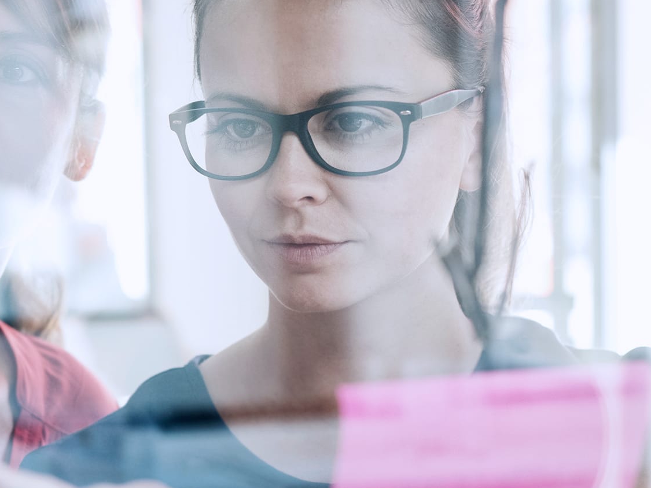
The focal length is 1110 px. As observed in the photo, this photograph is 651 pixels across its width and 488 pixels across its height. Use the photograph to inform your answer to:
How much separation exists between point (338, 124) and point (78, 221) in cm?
19

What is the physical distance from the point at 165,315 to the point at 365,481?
188 millimetres

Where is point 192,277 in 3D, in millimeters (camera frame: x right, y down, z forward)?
(-95, 24, 799)

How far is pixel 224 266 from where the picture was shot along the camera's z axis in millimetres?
800

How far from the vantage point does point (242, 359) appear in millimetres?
811

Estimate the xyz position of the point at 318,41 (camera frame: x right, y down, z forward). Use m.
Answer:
(0.00, -0.14, 0.77)

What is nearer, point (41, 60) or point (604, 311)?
point (41, 60)

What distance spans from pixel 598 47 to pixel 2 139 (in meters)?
0.45

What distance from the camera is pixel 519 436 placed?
0.85 metres

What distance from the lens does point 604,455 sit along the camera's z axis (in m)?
0.87

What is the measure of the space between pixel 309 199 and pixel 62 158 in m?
0.17

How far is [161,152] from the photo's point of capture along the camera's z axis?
0.78 meters

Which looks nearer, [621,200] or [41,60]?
[41,60]

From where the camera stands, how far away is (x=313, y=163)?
2.56ft

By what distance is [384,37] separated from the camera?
784 millimetres

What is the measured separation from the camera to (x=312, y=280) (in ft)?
2.67

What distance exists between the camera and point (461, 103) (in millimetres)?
811

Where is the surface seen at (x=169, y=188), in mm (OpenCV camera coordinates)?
(-109, -40, 781)

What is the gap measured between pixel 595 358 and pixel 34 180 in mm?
442

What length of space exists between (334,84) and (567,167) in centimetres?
20
